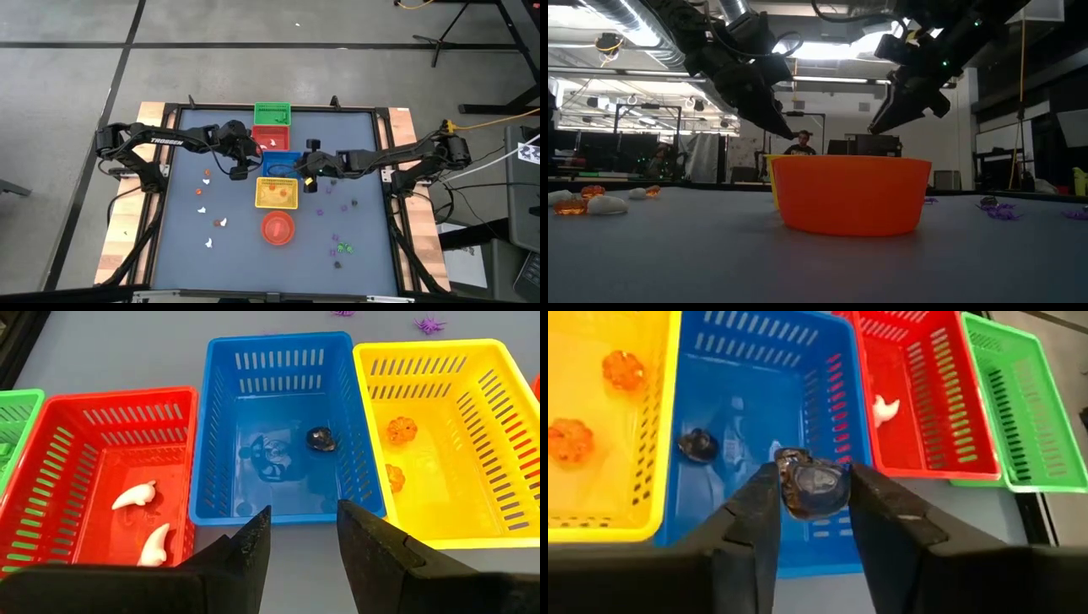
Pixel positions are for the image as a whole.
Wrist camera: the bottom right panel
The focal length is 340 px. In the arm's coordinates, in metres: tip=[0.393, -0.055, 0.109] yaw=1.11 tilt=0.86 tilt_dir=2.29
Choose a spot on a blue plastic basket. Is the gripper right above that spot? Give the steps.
Blue plastic basket: pixel (758, 353)
Spot straight below the gripper: (810, 484)
Offset right in the picture ~ 0.015 m (measured in the arm's xy plane; from this camera angle, the point appears left of the landing spot)
Offset up in the picture ~ 0.117 m
Picture right, in the arm's axes = (cos(yaw), sin(yaw)) = (cos(1.11), sin(1.11)) = (0.445, 0.896)
Picture up, in the arm's axes = (-sin(yaw), cos(yaw)) = (-0.896, 0.445)
Move = offset right * picture right + offset up * picture up = 0.015 * (0.445, 0.896) + 0.117 * (-0.896, 0.445) = (-0.098, 0.066) m
Target = tip + move = (0.393, -0.055) + (-0.098, 0.066) = (0.295, 0.011) m
Distance to move = sqrt((-0.098)**2 + 0.066**2) = 0.118 m
Lined up (within 0.02 m)? 0.118 >= 0.02, so no
